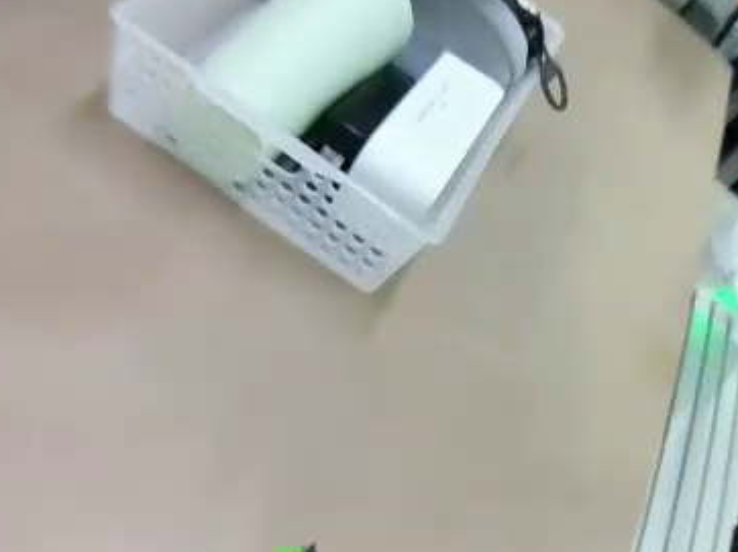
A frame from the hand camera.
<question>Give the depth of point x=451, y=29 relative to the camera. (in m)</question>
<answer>0.490m</answer>
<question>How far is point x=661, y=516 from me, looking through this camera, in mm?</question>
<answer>608mm</answer>
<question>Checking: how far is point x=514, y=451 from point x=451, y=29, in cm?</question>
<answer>28.5cm</answer>
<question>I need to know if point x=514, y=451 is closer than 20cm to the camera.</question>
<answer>no</answer>
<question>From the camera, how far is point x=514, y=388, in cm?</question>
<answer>43.7cm</answer>
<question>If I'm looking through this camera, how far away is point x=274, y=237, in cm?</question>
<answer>41.9cm</answer>
